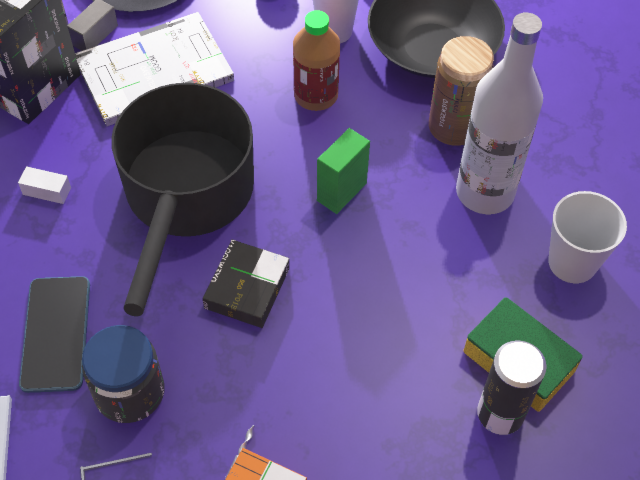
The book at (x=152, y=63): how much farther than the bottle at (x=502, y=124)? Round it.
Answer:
approximately 26 centimetres
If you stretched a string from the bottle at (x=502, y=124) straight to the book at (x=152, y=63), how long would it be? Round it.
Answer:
approximately 52 centimetres
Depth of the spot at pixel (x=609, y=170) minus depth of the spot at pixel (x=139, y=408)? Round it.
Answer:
approximately 22 centimetres
